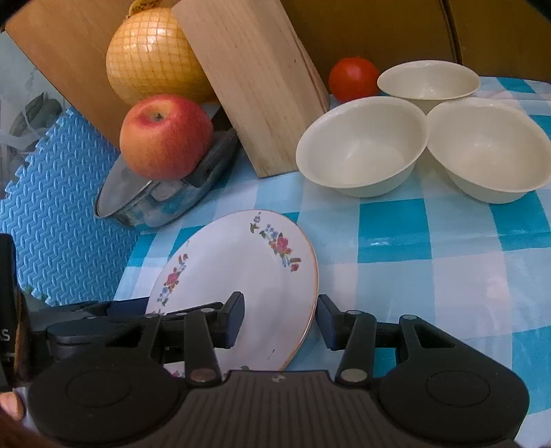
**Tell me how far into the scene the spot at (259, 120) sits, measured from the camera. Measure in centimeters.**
23.2

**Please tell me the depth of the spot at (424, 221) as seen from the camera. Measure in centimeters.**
17.4

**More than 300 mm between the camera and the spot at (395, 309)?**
no

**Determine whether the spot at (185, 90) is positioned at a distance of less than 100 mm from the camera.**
no

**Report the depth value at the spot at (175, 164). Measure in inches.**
7.7

